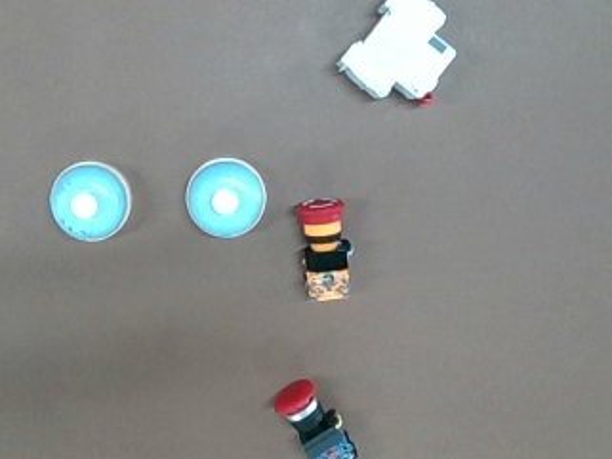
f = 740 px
Relative to the camera, the surface at (90,273) sits at a depth of 60 cm.
Relative to the camera, the surface at (506,381) sits at a depth of 63 cm.
Relative to the camera, the surface at (433,258) sits at a depth of 61 cm.
